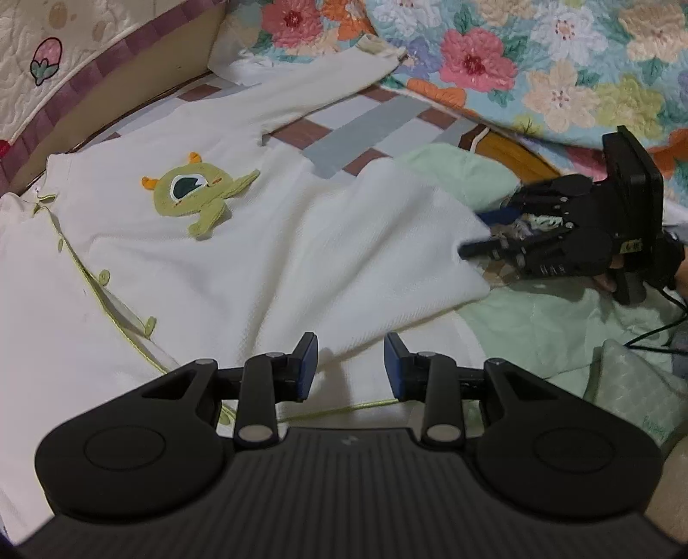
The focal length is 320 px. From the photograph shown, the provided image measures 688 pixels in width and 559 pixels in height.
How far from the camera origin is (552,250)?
0.22 m

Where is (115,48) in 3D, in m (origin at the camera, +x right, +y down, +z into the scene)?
(-0.398, -0.372, 0.334)

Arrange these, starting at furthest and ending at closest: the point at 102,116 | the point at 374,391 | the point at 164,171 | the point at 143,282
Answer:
the point at 102,116
the point at 164,171
the point at 143,282
the point at 374,391

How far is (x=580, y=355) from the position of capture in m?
0.23

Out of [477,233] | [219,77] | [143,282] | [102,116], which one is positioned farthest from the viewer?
[219,77]

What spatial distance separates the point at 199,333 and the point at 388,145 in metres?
0.34

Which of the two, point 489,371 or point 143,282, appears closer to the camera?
point 489,371

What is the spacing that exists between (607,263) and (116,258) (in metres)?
0.45

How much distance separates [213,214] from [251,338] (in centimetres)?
15.3

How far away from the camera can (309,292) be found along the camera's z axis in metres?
0.26

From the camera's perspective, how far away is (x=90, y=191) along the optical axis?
1.038ft

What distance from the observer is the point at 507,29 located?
0.41 meters

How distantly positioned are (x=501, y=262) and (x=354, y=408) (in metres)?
0.19

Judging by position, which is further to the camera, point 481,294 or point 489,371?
point 481,294

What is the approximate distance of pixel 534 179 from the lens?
0.43 meters

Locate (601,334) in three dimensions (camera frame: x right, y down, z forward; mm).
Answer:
(244, 64, 241)

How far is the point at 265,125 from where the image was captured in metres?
0.43

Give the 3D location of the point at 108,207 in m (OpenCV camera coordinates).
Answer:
(-0.293, -0.074, 0.305)

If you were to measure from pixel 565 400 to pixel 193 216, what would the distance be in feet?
1.13

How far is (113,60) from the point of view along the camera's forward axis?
0.35 m

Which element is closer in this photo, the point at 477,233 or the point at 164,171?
the point at 477,233

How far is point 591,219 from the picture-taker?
21.6cm

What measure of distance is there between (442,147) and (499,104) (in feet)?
0.77
